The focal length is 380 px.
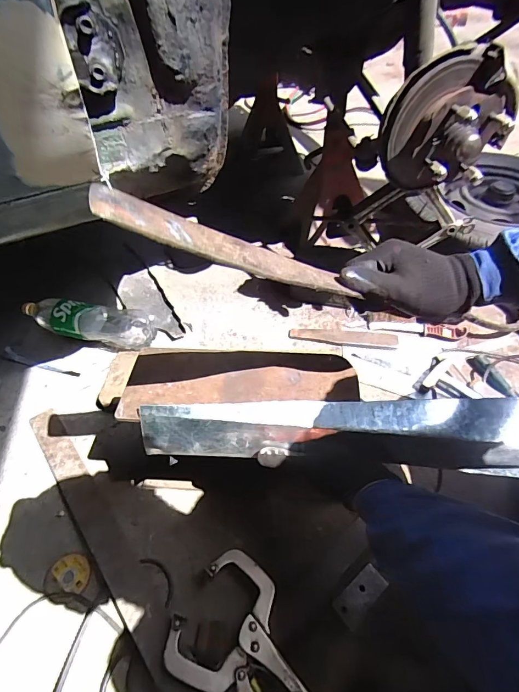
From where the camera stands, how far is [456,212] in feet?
3.467

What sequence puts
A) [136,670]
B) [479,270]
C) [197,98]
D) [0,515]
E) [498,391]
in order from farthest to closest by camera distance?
[498,391], [0,515], [136,670], [197,98], [479,270]

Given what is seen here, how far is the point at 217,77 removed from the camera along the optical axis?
17.58 inches

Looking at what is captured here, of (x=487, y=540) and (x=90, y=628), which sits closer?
(x=487, y=540)

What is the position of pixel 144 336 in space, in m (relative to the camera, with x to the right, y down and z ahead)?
(-0.268, -0.022, 0.890)

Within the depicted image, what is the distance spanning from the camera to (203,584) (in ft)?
1.946

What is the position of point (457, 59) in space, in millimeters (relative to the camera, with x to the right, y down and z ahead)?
(308, -447, 580)

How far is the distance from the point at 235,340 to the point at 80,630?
0.598 meters

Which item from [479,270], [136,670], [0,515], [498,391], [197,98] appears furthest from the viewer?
[498,391]

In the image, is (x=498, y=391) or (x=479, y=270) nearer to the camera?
(x=479, y=270)

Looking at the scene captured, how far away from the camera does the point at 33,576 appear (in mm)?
614

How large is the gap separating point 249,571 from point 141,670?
0.195m

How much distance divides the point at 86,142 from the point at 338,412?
1.409 ft

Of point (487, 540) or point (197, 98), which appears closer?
point (487, 540)

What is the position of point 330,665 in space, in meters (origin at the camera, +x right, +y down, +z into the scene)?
(0.093, 0.417, 0.506)

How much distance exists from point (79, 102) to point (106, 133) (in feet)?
0.247

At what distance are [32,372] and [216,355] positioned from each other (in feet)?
1.792

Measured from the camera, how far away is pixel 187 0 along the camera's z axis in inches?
15.07

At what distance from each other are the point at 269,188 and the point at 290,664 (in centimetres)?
142.7

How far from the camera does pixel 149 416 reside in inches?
19.70

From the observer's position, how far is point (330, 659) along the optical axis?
511 mm

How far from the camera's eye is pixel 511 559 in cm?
28.6

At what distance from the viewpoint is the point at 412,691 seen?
47.2cm
